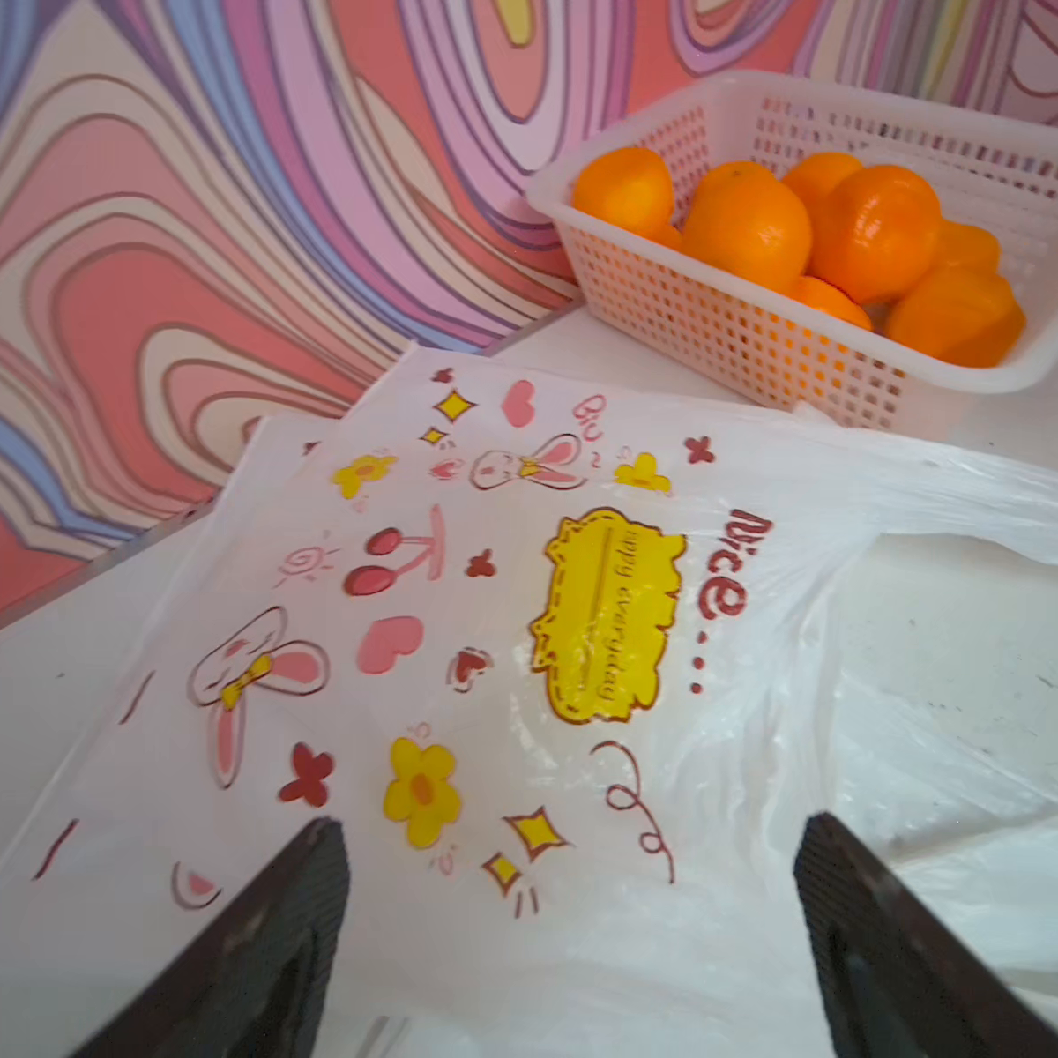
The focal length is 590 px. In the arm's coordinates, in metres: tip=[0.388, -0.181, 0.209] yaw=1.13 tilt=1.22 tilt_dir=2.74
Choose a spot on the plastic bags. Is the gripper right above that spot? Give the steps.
Plastic bags: at (454, 597)
Where the gripper would land: (613, 1000)
Error right in the picture ≈ -0.067 m
Error up in the picture ≈ 0.143 m
Picture right, in the arm's axes = (cos(yaw), sin(yaw)) = (cos(1.13), sin(1.13)) = (0.427, 0.904)
Picture up, in the arm's axes = (-sin(yaw), cos(yaw)) = (-0.904, 0.427)
Move = error right × picture right + error up × picture up = -0.067 × (0.427, 0.904) + 0.143 × (-0.904, 0.427) = (-0.158, 0.000) m
New position = tip + move = (0.388, -0.181) + (-0.158, 0.000) = (0.230, -0.181) m
Distance to move = √((-0.158)² + 0.000²) = 0.158 m
Lined up (within 0.02 m)? 0.158 ≥ 0.02, so no
